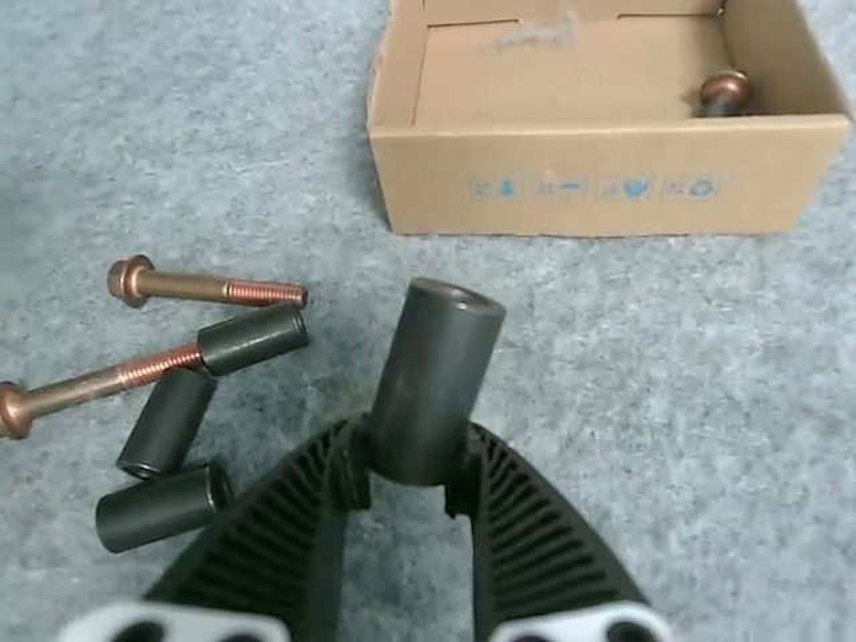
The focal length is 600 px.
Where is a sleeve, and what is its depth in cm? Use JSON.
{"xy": [431, 380], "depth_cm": 11.0}
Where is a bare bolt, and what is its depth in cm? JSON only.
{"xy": [202, 286], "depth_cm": 22.6}
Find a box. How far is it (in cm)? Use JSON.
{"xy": [602, 182], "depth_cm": 21.1}
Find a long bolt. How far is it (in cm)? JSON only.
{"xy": [82, 388], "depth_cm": 20.8}
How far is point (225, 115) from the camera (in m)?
0.30
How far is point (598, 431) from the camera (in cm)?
18.9
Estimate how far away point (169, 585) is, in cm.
7.6
